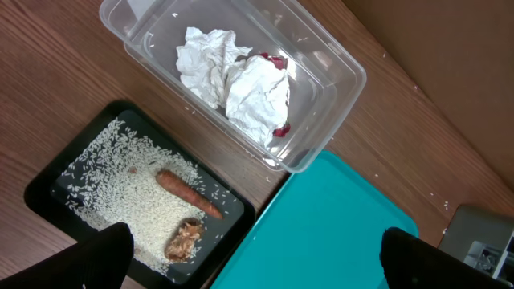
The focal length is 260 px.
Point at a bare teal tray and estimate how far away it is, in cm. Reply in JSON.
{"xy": [309, 248], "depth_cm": 46.8}
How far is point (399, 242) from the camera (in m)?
0.09
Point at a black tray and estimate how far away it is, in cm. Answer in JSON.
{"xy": [46, 193], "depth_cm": 36.3}
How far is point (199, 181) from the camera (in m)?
0.42
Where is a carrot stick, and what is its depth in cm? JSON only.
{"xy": [170, 181], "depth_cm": 38.4}
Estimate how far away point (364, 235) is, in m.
0.50
